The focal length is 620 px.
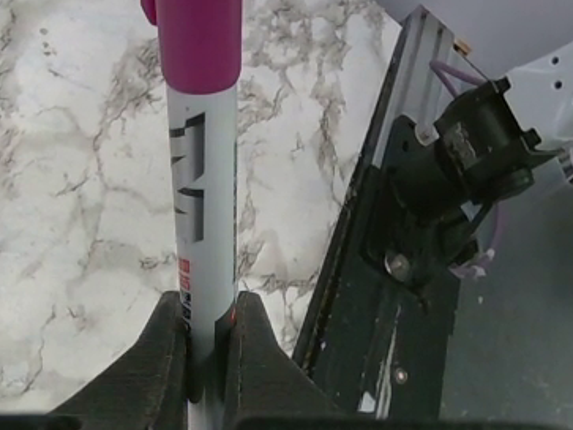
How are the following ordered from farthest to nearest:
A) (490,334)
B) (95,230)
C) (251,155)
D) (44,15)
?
(490,334), (251,155), (44,15), (95,230)

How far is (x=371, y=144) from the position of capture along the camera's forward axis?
0.61 meters

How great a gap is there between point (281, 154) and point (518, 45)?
0.44 meters

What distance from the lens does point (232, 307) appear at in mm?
116

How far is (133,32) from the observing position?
1.602 ft

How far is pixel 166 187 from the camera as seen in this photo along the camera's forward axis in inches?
17.39

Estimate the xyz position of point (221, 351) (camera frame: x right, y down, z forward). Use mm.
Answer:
(-12, 26, 117)

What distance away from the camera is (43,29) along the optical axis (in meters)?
0.44

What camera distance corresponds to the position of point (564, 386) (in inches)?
24.89

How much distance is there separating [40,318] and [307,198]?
25.2 cm

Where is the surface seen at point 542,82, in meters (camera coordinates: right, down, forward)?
(0.188, -0.097, 0.469)

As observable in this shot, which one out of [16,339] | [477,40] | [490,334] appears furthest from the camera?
[477,40]

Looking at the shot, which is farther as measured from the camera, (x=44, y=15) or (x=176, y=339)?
(x=44, y=15)

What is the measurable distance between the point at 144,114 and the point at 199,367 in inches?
14.45

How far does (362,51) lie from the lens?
2.251 ft

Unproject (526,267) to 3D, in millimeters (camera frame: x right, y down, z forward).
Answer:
(259, 58, 686)

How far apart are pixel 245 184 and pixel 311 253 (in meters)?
0.08

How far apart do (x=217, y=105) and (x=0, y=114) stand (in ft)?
1.15

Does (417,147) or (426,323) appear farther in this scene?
(417,147)

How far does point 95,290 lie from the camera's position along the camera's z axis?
37.3 centimetres

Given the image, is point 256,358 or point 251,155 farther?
point 251,155

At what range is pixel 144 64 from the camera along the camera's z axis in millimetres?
481

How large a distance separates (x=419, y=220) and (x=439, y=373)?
0.460 ft
